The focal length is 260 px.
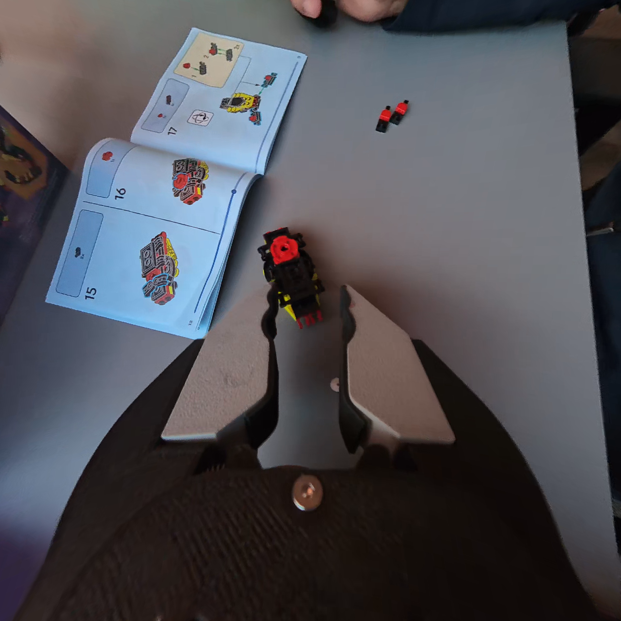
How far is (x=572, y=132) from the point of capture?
0.223m

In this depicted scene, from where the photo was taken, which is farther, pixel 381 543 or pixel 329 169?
pixel 329 169

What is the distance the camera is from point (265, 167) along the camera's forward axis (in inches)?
7.74

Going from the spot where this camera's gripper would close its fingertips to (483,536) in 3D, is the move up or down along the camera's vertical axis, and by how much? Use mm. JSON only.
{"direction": "down", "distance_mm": 53}

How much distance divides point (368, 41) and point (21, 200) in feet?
0.993

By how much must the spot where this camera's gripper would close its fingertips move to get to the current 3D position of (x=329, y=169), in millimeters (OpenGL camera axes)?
(15, 93, -48)

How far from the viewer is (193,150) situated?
0.194 meters

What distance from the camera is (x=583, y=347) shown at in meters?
0.173

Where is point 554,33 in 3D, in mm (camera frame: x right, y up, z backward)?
(239, 271, -255)

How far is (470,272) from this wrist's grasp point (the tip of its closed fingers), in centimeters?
11.8

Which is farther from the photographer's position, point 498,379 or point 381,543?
point 498,379

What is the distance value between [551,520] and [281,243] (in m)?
0.144

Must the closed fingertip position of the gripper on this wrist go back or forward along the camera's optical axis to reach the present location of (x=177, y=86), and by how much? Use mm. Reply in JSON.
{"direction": "forward", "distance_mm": 59}

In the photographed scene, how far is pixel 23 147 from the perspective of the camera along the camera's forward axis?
156 millimetres

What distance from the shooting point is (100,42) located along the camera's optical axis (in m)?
0.222

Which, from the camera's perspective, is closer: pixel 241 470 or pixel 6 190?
pixel 241 470

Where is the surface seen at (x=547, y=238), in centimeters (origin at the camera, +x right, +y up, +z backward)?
(17.6, 5.3, -19.4)

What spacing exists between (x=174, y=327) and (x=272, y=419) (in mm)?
114

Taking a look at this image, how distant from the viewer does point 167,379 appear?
0.255 feet

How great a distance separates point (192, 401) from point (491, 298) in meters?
0.193

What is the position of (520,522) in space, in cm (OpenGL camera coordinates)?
(4.0, -4.0, -4.9)

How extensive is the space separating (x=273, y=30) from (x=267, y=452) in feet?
1.140

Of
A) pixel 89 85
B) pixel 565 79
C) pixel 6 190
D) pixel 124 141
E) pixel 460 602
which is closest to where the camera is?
pixel 460 602

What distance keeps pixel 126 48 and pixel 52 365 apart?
0.265 meters

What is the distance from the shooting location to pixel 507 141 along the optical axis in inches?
8.54

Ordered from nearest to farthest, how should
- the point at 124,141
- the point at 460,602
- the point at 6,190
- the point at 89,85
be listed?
the point at 460,602
the point at 6,190
the point at 124,141
the point at 89,85

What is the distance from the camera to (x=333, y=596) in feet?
0.127
